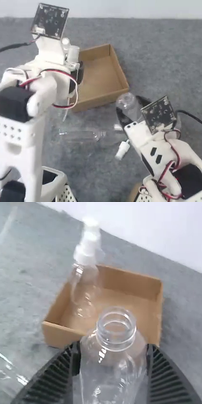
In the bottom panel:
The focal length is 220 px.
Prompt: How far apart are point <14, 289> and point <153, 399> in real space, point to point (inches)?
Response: ~14.1 inches

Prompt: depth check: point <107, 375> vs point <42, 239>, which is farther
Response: point <42, 239>

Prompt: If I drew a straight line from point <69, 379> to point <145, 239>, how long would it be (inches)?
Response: ~20.6 inches

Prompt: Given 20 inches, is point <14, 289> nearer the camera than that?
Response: yes

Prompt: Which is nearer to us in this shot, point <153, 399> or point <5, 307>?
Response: point <153, 399>

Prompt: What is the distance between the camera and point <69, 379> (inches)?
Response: ~3.9 inches

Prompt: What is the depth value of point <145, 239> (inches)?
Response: ~22.2 inches

